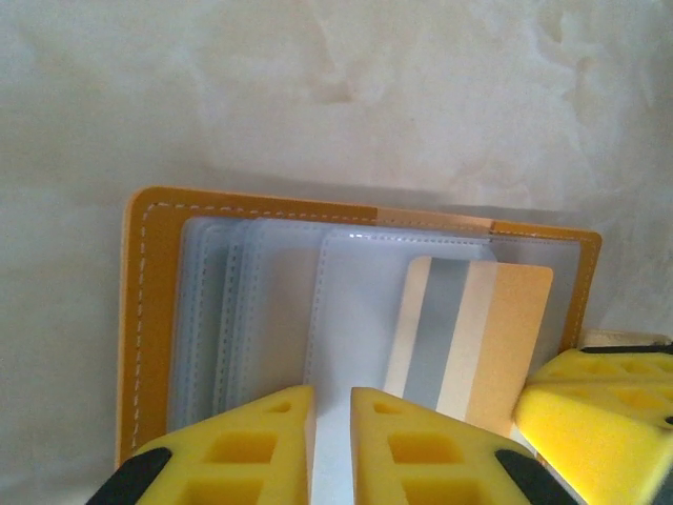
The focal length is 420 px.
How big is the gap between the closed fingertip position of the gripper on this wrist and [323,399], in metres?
0.005

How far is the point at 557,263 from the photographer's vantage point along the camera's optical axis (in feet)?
0.467

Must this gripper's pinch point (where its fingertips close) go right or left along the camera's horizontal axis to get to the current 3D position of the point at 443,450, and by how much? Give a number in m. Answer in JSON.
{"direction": "right", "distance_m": 0.018}

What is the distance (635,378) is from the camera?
0.424 ft

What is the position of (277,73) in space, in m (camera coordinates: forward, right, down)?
(0.090, -0.012, -0.040)

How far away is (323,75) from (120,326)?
70 millimetres

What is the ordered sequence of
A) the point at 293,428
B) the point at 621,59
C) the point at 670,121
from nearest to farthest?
the point at 293,428, the point at 621,59, the point at 670,121

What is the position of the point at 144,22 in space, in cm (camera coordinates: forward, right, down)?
(7.6, -3.4, -4.4)

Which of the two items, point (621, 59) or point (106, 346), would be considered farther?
point (621, 59)

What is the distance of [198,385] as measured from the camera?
85 millimetres

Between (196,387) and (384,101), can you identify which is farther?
(384,101)

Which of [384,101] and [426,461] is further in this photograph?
[384,101]

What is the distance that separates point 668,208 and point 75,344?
0.245 metres

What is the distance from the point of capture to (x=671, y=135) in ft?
0.606

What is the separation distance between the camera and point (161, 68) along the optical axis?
7.9cm

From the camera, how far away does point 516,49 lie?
126 millimetres

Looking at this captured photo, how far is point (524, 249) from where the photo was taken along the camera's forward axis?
0.132 meters

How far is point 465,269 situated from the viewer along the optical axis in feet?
0.358

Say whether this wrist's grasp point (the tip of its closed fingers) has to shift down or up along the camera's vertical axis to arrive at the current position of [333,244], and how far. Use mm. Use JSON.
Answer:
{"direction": "up", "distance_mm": 37}

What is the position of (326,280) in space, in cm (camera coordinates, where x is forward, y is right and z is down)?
(9.1, -0.1, 0.5)

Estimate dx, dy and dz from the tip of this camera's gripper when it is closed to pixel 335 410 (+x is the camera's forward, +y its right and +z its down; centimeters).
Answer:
(0.6, 0.1, 0.3)

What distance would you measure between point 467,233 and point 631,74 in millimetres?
107

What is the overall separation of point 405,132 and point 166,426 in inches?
3.59

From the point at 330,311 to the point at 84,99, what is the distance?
0.208 ft

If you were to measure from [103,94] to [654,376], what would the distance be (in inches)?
6.67

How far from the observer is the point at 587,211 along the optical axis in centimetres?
16.2

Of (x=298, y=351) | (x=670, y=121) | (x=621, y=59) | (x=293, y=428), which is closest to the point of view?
(x=293, y=428)
